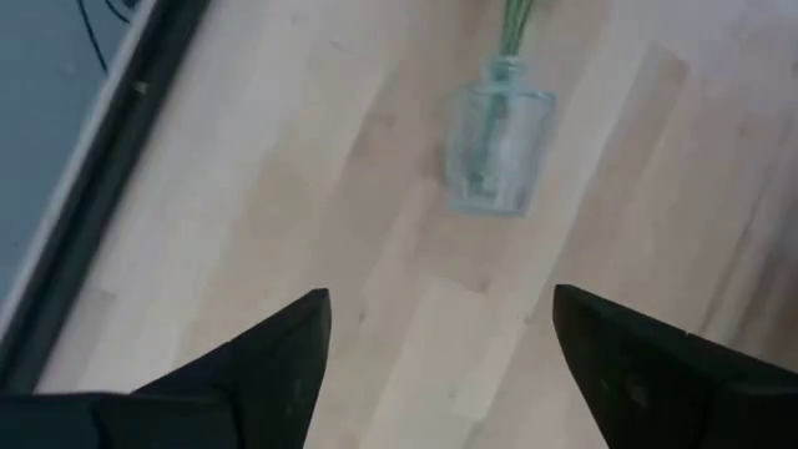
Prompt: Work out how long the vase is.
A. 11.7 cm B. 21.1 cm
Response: A.

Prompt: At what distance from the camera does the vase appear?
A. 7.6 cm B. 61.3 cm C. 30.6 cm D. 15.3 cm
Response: C.

